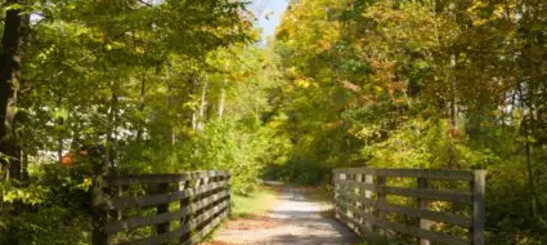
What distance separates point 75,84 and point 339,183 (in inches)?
387

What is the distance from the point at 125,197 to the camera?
6813mm

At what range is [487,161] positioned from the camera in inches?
499

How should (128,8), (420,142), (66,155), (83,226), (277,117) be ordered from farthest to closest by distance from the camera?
(277,117)
(420,142)
(66,155)
(83,226)
(128,8)

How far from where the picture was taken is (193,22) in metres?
7.09

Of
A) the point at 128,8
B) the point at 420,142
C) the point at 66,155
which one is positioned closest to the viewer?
the point at 128,8

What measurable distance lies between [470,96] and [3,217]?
7.83 meters

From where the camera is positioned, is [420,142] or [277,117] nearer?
[420,142]

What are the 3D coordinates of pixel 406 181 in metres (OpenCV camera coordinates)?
(2.49, 1.10, 10.71)

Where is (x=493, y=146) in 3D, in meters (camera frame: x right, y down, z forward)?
(5.37, 0.58, 13.94)

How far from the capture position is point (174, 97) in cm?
1879

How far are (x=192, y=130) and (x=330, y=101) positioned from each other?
13.5 meters

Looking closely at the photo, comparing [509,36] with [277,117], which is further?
[277,117]

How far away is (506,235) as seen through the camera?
10.6m

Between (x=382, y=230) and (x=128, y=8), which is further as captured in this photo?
(x=382, y=230)

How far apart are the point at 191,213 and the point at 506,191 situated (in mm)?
6749

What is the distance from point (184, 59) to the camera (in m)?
9.93

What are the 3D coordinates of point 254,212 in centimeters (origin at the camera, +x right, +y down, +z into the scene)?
(-66, 306, 1943)

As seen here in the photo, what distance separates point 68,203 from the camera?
10003mm

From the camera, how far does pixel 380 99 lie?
21.5m

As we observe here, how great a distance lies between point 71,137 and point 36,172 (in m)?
1.39

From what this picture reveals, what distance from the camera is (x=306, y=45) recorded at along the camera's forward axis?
90.4 ft

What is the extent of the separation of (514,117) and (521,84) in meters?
3.84
